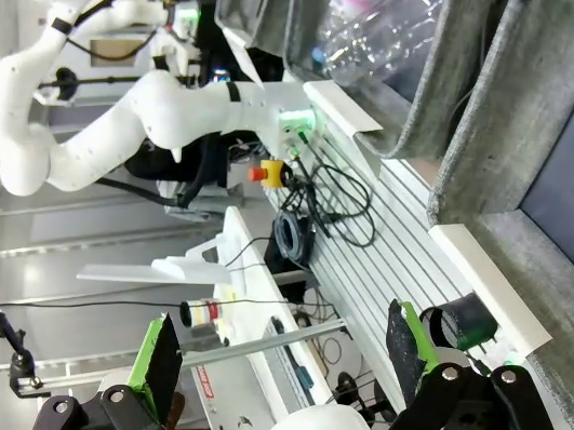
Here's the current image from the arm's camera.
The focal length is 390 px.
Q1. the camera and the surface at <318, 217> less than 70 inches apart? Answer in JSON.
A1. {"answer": true}

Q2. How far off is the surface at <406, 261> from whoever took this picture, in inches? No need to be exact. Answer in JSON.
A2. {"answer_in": 24}

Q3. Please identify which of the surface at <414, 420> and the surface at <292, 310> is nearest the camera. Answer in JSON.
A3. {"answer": "surface at <414, 420>"}

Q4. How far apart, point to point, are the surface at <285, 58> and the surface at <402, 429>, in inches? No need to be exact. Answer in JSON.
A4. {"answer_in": 22}

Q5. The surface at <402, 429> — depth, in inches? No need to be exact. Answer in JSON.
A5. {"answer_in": 3}

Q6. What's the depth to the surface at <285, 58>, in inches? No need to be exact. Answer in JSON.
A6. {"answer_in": 22}

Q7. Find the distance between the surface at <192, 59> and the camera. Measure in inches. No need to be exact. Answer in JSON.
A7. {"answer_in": 65}

